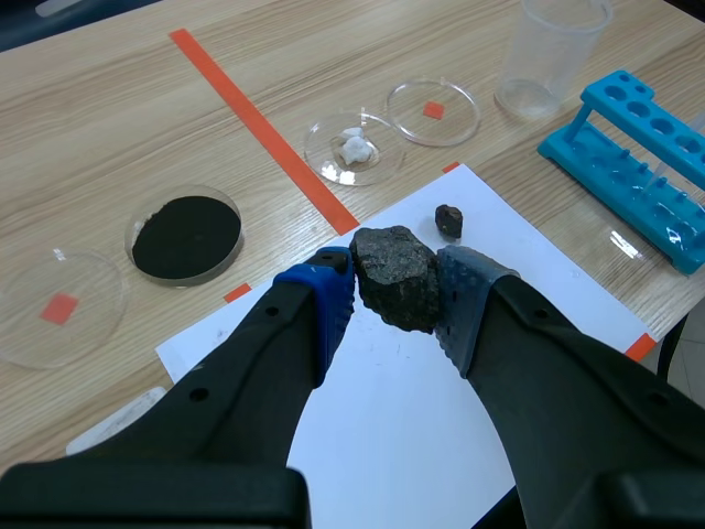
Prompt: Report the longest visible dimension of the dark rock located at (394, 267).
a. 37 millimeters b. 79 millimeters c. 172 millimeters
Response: a.

